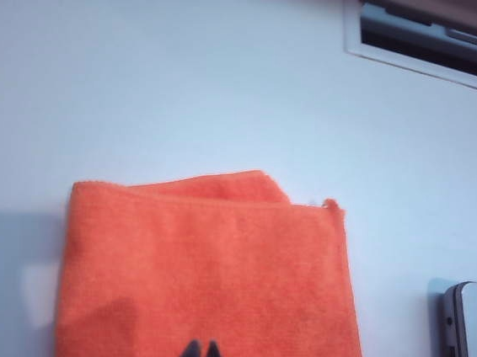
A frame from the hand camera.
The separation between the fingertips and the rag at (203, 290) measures 10.6 cm.
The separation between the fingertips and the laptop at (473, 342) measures 18.7 cm.
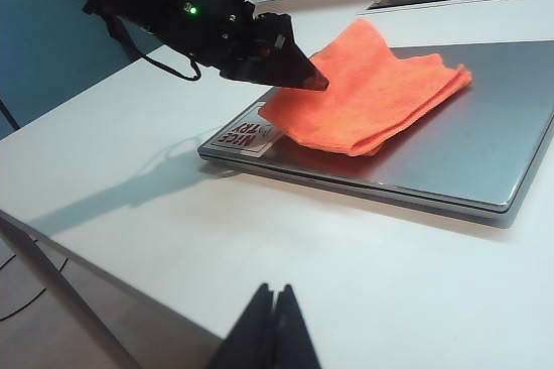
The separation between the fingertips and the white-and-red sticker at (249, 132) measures 39.1 cm.
